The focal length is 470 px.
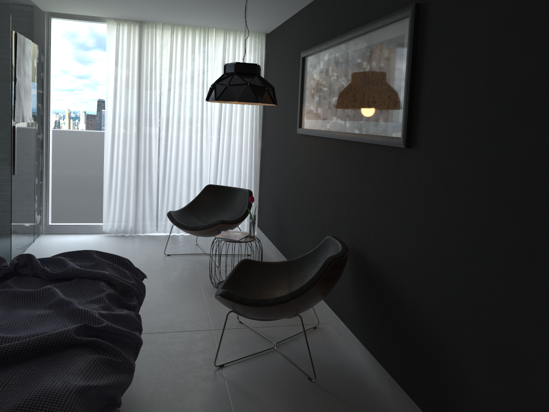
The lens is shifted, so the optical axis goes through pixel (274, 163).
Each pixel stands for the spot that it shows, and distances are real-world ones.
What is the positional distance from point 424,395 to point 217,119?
13.6 ft

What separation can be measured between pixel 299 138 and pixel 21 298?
2.67m

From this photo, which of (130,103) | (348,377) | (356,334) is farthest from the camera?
(130,103)

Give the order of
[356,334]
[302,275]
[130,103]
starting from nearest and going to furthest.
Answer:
[356,334] < [302,275] < [130,103]

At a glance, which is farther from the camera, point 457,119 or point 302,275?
point 302,275

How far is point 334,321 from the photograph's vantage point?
3335 mm

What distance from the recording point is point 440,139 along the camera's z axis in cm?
218

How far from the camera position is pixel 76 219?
558cm

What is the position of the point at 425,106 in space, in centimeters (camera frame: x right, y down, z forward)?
(74, -28, 231)

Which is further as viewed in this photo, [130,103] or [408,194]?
[130,103]

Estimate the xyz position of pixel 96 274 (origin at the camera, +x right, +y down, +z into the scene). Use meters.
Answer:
(-0.90, 0.56, 2.39)

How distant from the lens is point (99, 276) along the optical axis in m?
2.39

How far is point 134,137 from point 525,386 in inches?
188

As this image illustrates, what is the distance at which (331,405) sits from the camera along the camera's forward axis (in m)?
2.43

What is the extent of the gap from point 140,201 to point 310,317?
290 centimetres

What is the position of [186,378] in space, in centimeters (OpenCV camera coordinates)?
(-48, 118, 261)

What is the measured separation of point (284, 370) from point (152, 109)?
3680 millimetres

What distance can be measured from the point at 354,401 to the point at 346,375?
25 centimetres

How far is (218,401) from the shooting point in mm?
2413

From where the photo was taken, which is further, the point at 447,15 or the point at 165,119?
the point at 165,119

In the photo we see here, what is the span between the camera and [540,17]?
5.33ft

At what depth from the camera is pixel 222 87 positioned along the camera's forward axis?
371 cm

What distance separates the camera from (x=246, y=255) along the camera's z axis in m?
5.03
